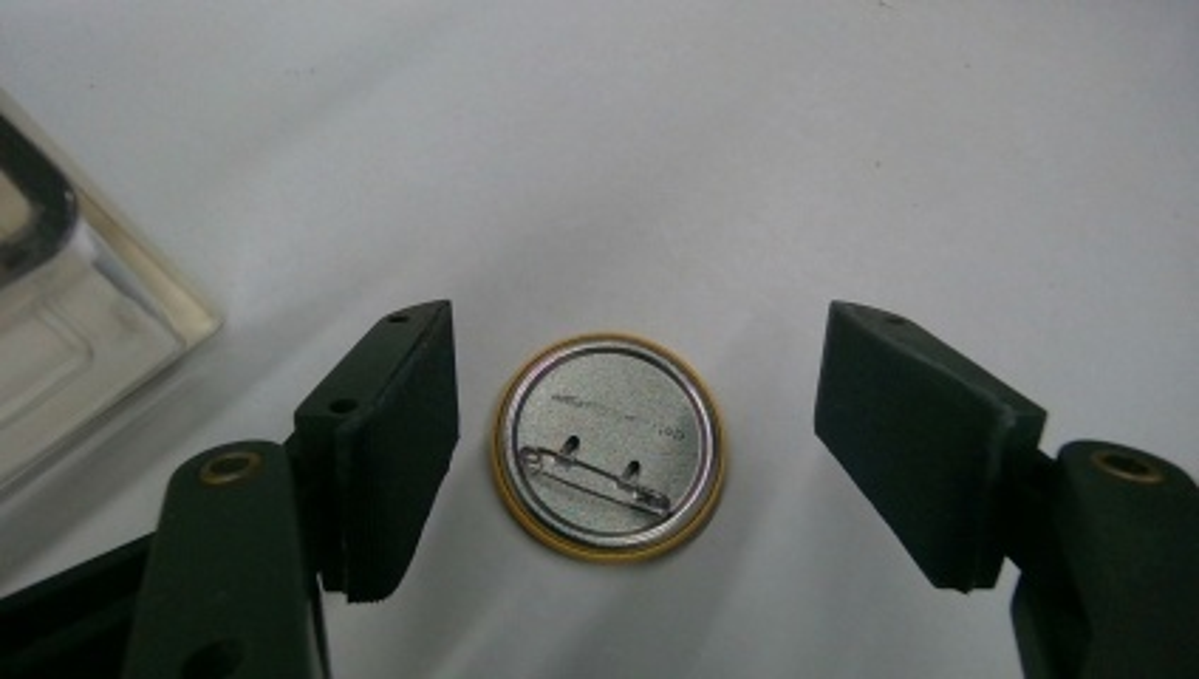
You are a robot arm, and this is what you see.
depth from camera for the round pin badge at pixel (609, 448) It's roughly 117 millimetres from the lens.
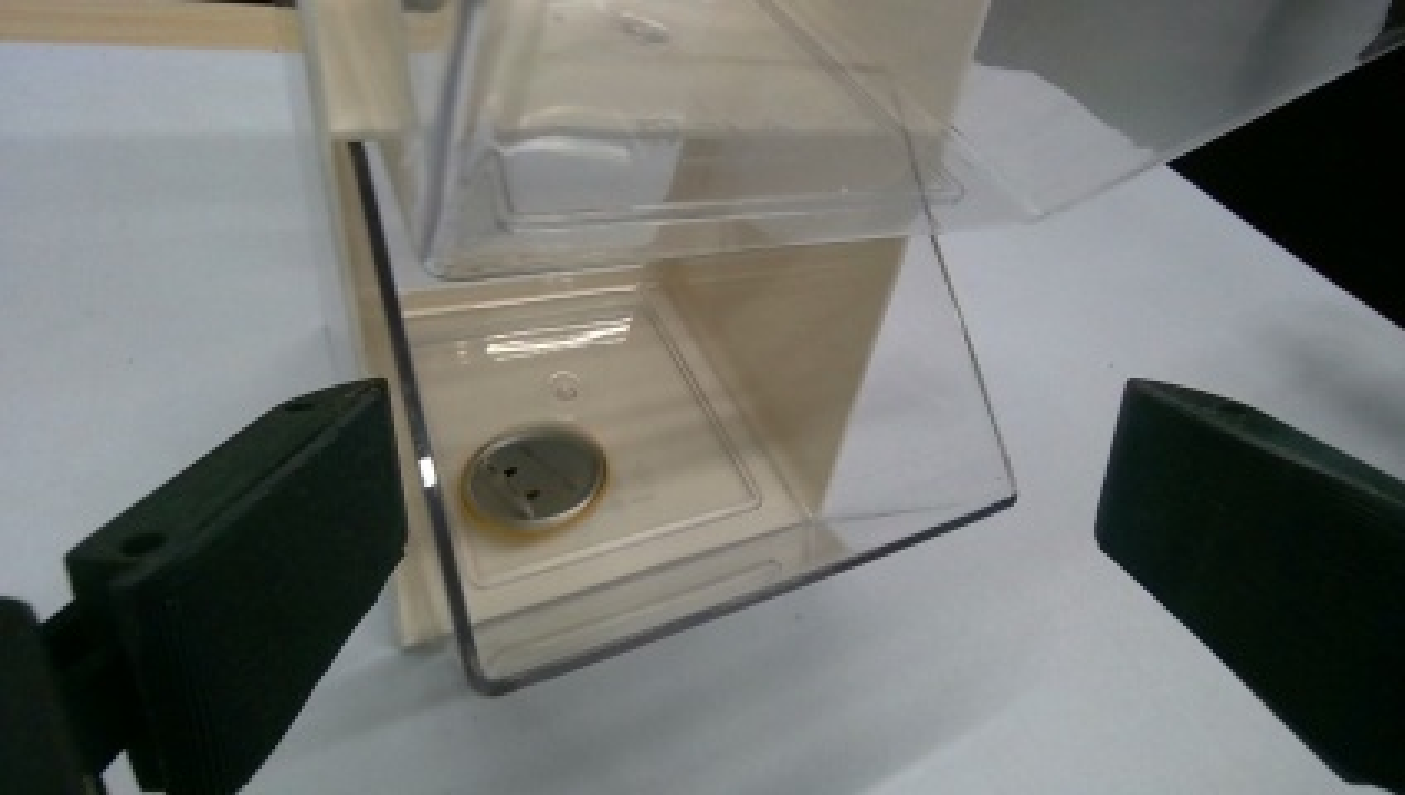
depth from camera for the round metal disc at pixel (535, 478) It's roughly 226 millimetres from the lens.
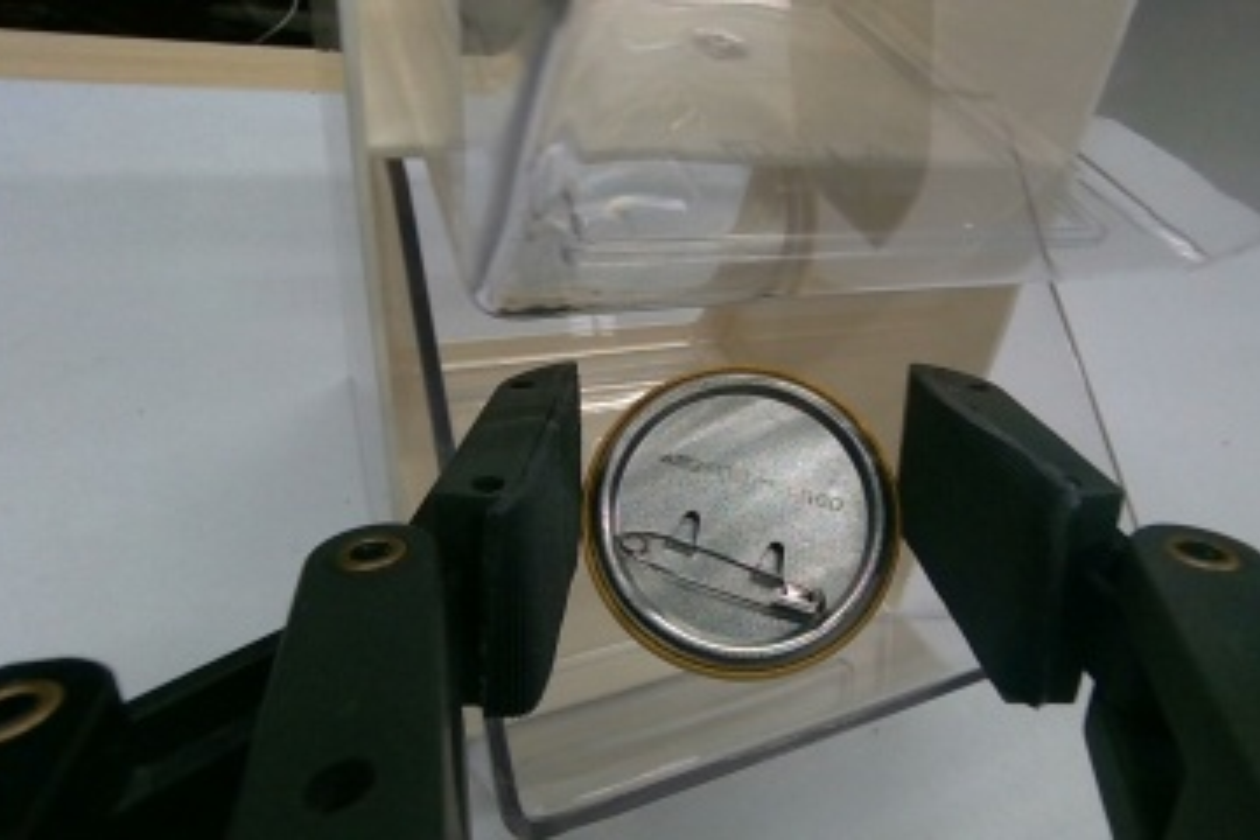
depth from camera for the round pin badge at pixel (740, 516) It's roughly 104 millimetres from the lens.
